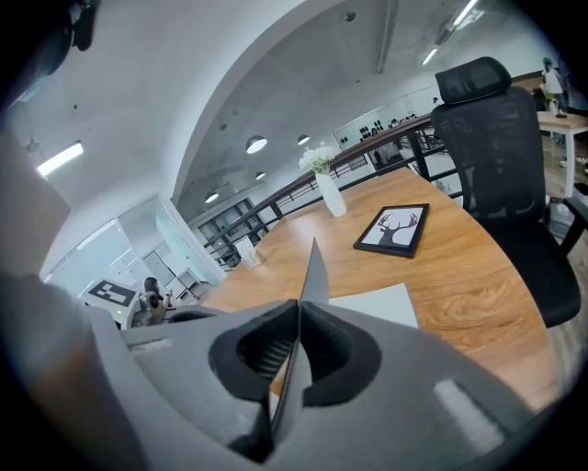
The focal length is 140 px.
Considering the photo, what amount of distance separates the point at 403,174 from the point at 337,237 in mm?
546

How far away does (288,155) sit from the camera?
6053mm

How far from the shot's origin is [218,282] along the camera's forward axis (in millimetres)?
2750

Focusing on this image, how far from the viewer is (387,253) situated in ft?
0.903

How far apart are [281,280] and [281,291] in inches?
1.99

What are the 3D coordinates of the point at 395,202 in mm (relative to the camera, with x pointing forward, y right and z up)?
(427, 352, 106)

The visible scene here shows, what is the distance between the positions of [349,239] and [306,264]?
0.154 m

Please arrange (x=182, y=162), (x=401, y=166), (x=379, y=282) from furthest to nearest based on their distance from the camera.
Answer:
(x=182, y=162) → (x=401, y=166) → (x=379, y=282)

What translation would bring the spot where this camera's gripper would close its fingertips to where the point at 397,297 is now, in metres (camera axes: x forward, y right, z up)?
(0.076, 0.169, -0.052)

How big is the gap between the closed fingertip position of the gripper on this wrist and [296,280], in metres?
0.292

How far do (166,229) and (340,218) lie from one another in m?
3.916

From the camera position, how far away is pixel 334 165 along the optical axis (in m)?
0.940

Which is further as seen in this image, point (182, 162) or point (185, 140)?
point (182, 162)

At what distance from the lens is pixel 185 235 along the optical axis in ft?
7.622

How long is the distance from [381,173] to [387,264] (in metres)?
0.874

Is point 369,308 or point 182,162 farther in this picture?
point 182,162

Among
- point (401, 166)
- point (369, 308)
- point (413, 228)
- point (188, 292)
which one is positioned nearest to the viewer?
point (369, 308)

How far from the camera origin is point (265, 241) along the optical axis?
35.51 inches

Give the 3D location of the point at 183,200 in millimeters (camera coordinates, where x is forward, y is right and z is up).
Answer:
(4126, -4076, 1171)

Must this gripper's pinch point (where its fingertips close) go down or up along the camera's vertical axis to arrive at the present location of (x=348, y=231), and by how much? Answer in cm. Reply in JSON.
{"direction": "up", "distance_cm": 5.7}

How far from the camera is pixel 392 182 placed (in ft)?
1.906

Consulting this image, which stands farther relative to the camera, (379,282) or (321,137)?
(321,137)

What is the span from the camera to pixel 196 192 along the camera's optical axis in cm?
448.4

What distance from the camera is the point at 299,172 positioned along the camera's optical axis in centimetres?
631.1

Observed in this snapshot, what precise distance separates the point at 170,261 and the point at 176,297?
1.030 metres

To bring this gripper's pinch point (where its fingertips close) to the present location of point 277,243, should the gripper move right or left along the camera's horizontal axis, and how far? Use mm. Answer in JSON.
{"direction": "left", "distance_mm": 98}

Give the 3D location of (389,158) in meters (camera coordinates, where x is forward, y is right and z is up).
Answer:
(4.569, 3.715, 2.962)
